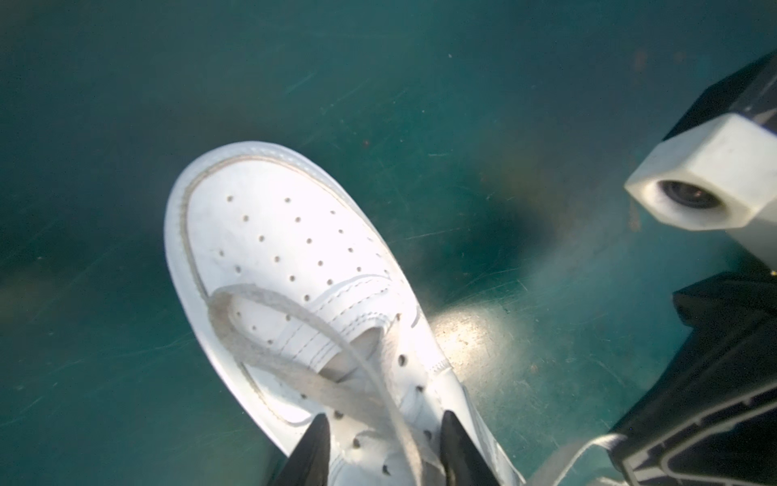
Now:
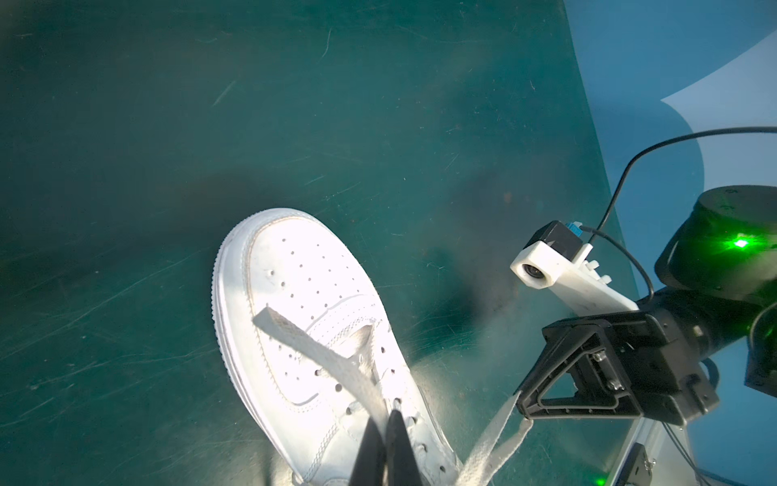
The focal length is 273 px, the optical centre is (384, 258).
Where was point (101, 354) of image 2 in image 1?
[76, 349]
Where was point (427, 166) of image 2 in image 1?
[488, 26]
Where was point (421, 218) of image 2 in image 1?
[478, 123]
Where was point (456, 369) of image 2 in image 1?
[531, 337]
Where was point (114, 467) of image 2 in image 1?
[126, 456]
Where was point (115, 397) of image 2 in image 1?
[105, 392]
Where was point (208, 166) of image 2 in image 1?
[134, 91]
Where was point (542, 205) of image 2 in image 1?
[709, 66]
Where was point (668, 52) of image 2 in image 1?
out of view
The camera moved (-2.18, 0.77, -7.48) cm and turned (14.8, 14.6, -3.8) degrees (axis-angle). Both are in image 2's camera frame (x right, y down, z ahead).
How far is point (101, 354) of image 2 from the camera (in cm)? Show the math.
Match in image 1: (76, 349)
Lens distortion: small
Without the rotation = (76, 349) rotated by (-14.8, -14.6, 3.8) degrees = (-259, 474)
Shift in x = -259 - 101 = -360 px
Pixels from centre = -259 - 384 = -643 px
Depth = (focal length · move right - pixels from centre · move ahead) / shift = (273 · (-2.18) - (-643) · (-7.48)) / (-360) = (-595.14 - 4809.64) / (-360) = -5404.78 / (-360) = 15.0 cm
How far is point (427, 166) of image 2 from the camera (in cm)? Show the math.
Match in image 1: (488, 26)
Lens distortion: small, but non-square pixels can throw off triangulation
Depth by eye ≈ 27.7 cm
